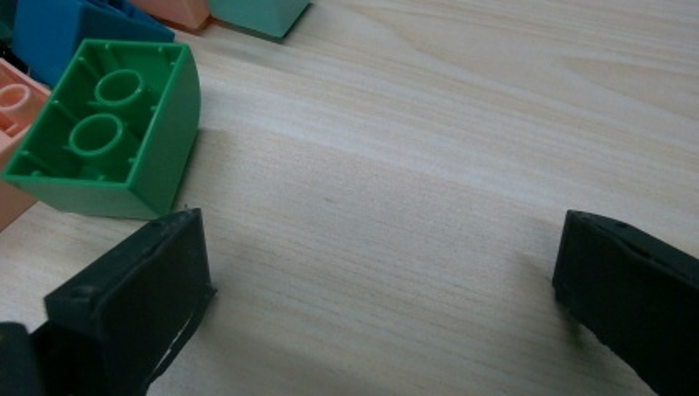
In real life, the green toy brick at (98, 162) is about 0.05m long.
